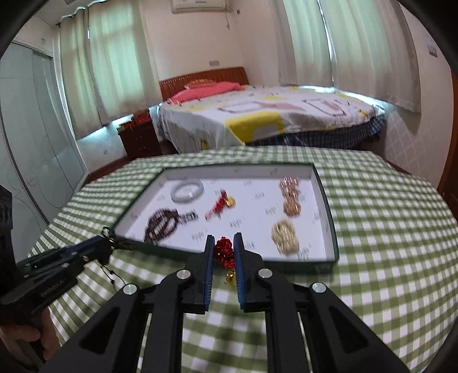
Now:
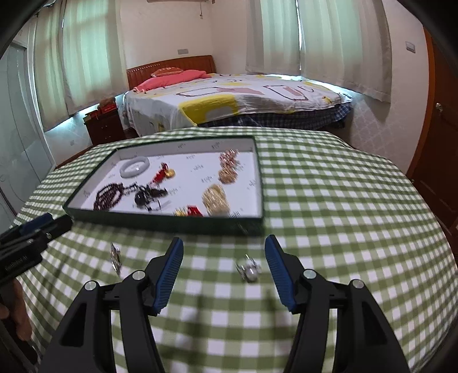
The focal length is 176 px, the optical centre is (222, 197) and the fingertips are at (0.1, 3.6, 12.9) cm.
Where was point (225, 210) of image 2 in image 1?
[296, 248]
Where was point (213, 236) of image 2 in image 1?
[286, 274]
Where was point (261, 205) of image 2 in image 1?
[336, 247]
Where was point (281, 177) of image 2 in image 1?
[341, 209]
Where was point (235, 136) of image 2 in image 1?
[294, 163]
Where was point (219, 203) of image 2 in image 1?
[293, 242]
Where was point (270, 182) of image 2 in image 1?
[332, 215]
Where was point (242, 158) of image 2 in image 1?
[302, 187]
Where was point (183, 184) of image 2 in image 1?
[246, 215]
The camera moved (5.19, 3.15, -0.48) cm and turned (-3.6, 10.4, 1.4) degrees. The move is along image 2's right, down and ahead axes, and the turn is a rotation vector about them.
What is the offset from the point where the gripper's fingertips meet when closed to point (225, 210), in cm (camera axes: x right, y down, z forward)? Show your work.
Match in image 1: (296, 248)
Lens distortion: too large to triangulate
Estimated depth: about 22.0 cm
Right of the camera = (x - centre x) * depth / focal length = (225 - 222) * 22.0 / 176 = 0.4 cm
Down from the camera = (y - centre y) * depth / focal length = (210 - 197) * 22.0 / 176 = 1.6 cm
Offset = (right, down, depth) - fingertips = (0.4, 1.6, 22.0) - (0.1, 3.6, 12.9) = (0.3, -2.0, 9.1) cm
Would closing now pinch that exact spot? no
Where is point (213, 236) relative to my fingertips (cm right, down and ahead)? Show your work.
Match in image 1: (286, 274)
Lens distortion: too large to triangulate
Estimated depth: about 20.1 cm
Right of the camera = (x - centre x) * depth / focal length = (213 - 222) * 20.1 / 176 = -1.0 cm
Down from the camera = (y - centre y) * depth / focal length = (236 - 197) * 20.1 / 176 = 4.5 cm
Offset = (right, down, depth) - fingertips = (-1.0, 4.5, 20.1) - (0.1, 3.6, 12.9) = (-1.1, 0.9, 7.2) cm
Would closing now pinch that exact spot? no
